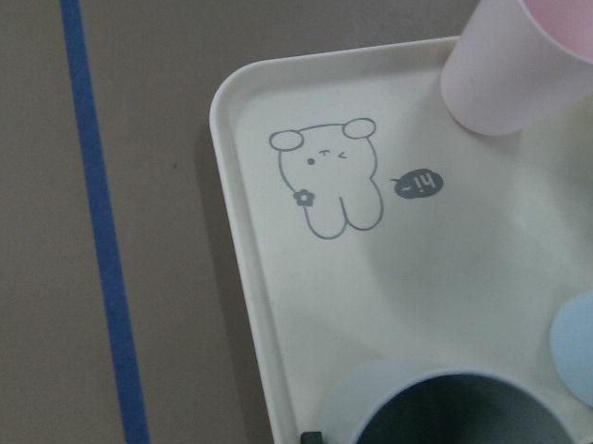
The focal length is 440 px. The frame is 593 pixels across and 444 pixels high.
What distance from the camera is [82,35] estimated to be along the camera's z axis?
23.3cm

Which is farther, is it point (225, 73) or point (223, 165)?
point (225, 73)

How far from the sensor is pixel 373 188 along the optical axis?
23.3cm

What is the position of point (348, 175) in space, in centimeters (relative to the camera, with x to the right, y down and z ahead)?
(2.8, -2.5, 23.2)

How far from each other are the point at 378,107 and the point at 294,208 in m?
0.078

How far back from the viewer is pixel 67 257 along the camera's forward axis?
20.2cm

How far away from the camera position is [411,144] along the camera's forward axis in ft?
0.797

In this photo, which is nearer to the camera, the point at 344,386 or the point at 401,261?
the point at 344,386

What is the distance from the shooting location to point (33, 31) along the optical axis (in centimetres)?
23.0

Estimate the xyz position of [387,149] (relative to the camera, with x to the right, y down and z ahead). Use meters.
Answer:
(0.050, -0.040, 0.240)

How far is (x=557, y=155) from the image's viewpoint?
0.838 feet

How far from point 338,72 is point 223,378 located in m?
0.172

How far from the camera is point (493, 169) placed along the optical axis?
24.7 centimetres

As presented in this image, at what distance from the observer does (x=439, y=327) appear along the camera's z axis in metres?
0.218

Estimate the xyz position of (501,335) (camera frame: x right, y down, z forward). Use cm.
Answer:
(10.4, 5.8, 22.1)

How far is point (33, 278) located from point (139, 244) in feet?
0.158

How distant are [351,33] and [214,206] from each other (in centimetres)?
13.4

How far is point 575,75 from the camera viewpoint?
0.181 m

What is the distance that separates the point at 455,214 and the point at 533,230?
46mm

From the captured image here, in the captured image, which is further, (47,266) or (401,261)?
(401,261)

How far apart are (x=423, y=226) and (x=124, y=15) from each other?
0.655 ft
